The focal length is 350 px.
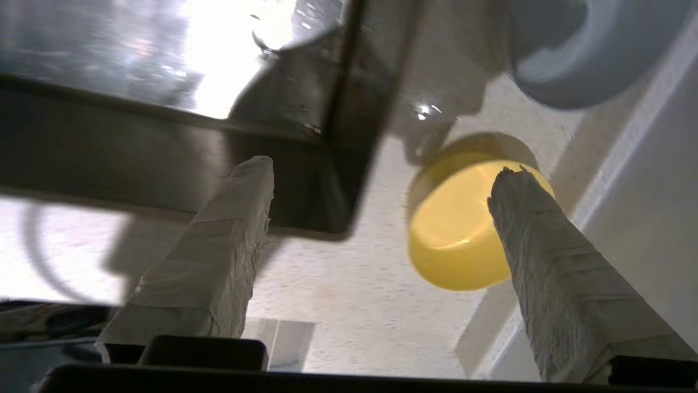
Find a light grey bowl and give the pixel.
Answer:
[578,55]

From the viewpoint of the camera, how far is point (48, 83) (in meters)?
0.399

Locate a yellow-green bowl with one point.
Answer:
(457, 229)

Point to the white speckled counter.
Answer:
[338,295]

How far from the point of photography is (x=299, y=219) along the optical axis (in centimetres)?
31.9
